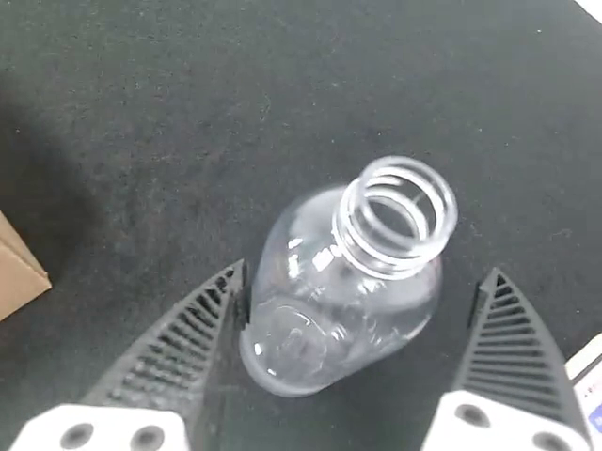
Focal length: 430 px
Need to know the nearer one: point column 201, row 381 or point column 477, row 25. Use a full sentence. Comparing how far point column 201, row 381 and point column 477, row 25 are from the camera, the nearer is point column 201, row 381.
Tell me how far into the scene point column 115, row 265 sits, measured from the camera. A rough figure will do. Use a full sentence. Seen from the camera, point column 115, row 265 lies at a depth of 181 mm.
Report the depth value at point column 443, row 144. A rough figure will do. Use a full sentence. The camera is separated from point column 443, row 144 by 231 mm.
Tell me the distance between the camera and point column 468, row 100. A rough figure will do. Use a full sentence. The z-distance from the camera to point column 468, row 100 is 247 mm.
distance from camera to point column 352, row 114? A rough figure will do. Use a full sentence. From where the picture was taken, point column 352, row 114 is about 232 mm away.
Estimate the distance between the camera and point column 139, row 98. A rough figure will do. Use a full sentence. The distance between the lens and point column 139, row 98 is 220 mm.
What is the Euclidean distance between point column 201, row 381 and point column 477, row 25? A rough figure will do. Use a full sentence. In the real scene, point column 201, row 381 and point column 477, row 25 are separated by 282 mm, point to point.
